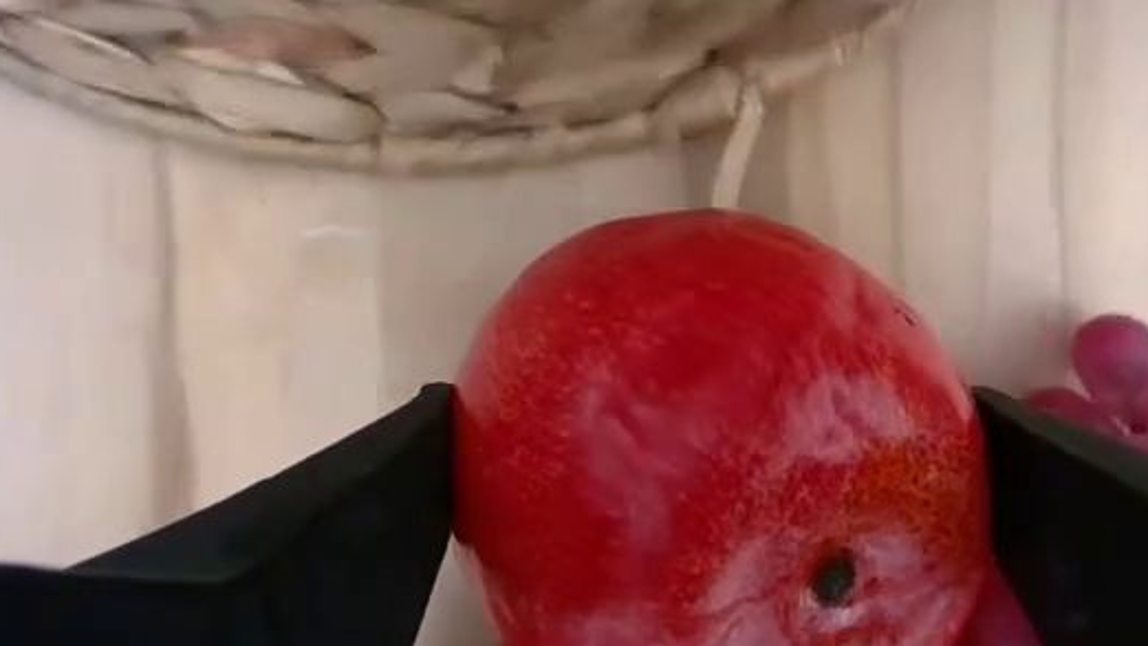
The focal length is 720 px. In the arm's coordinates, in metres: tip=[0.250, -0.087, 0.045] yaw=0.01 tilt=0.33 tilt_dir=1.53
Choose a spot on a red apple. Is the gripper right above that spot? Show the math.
Red apple: pixel (712, 450)
Spot straight below the gripper: (721, 411)
Error right in the image ≈ -0.004 m
Error up in the image ≈ 0.002 m
Image right, in the arm's axes = (cos(yaw), sin(yaw)) = (cos(0.01), sin(0.01)) = (1.000, 0.010)
Image up, in the arm's axes = (-sin(yaw), cos(yaw)) = (-0.010, 1.000)
Move = error right · image right + error up · image up = -0.004 · (1.000, 0.010) + 0.002 · (-0.010, 1.000) = (-0.004, 0.002) m
Target = tip + move = (0.250, -0.087) + (-0.004, 0.002) = (0.246, -0.085) m
Distance to move = √((-0.004)² + 0.002²) = 0.004 m
Lined up (within 0.02 m)? 0.004 < 0.02, so yes
